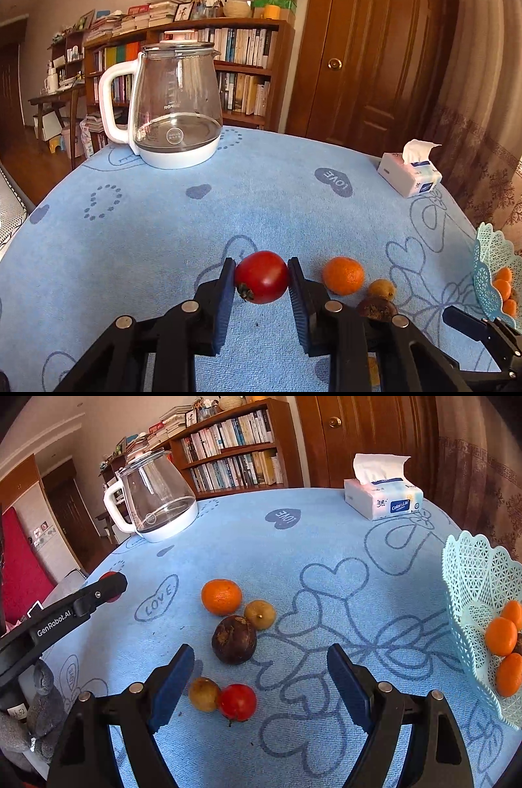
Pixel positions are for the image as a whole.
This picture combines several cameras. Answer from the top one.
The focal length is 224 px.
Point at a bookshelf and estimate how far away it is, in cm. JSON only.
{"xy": [226, 60], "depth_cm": 97.9}
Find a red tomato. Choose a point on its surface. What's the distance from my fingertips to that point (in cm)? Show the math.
Where the fingertips would meet: at (261, 265), depth ≈ 13.1 cm
Red tomato: at (261, 277), depth ≈ 10.4 cm
Forward = object depth − fingertip depth = 10.4 − 13.1 = -2.7 cm
Right of the fingertips ≈ 0.1 cm
Down from the fingertips ≈ -0.1 cm
Distance = √(forward² + right² + down²) = √((-2.7)² + 0.1² + (-0.1)²) = 2.7 cm
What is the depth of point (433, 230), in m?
0.284
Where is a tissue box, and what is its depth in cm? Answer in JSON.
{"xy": [409, 174], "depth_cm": 33.1}
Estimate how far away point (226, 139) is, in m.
0.402
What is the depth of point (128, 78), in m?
1.174
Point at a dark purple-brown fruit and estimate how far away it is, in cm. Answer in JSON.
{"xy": [377, 309], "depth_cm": 16.0}
